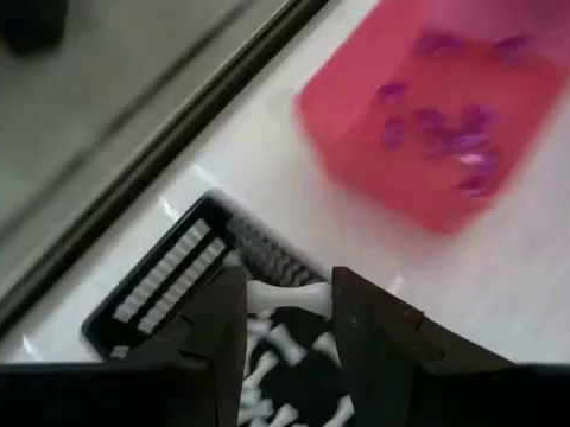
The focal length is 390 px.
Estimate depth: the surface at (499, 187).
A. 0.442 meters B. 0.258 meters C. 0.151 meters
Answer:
B
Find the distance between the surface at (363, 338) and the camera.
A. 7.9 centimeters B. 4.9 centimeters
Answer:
A
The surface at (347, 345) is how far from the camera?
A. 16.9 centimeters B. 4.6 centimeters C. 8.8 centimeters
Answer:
C
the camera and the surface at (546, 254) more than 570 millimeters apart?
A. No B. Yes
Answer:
A
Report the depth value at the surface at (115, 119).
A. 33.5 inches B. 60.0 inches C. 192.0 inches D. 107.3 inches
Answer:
B
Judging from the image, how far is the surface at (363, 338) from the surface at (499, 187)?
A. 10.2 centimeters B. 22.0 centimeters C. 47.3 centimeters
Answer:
B
